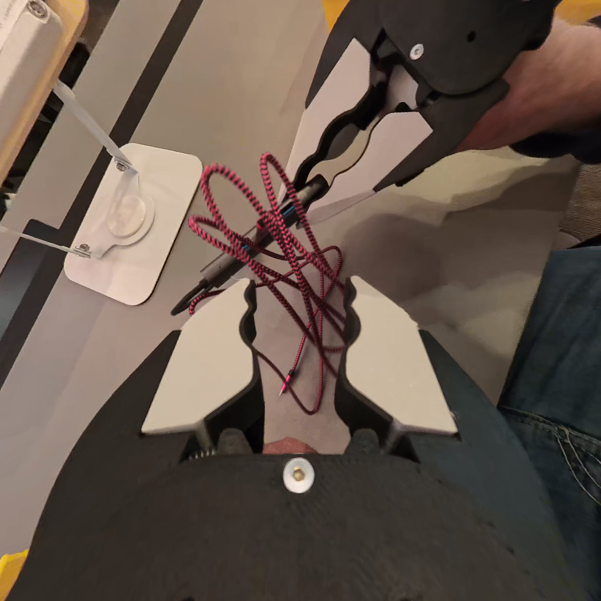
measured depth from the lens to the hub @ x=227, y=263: 17cm
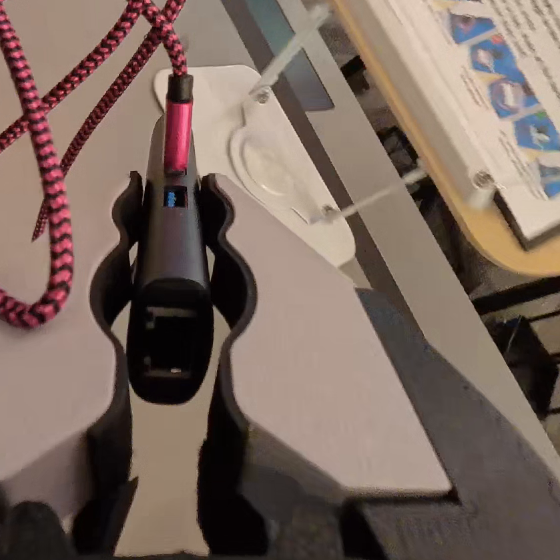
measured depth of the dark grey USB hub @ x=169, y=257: 10cm
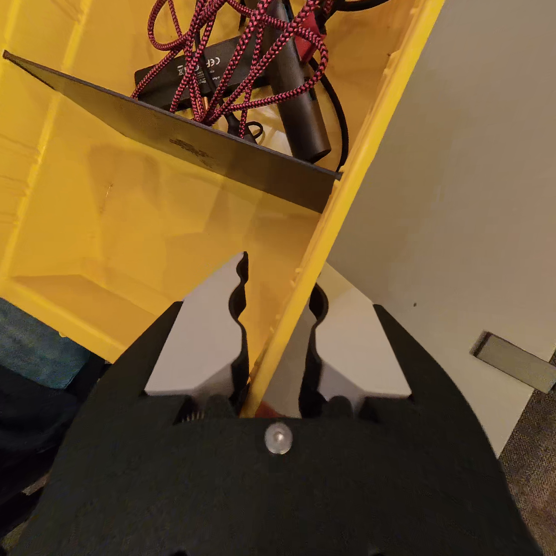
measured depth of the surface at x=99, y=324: 17cm
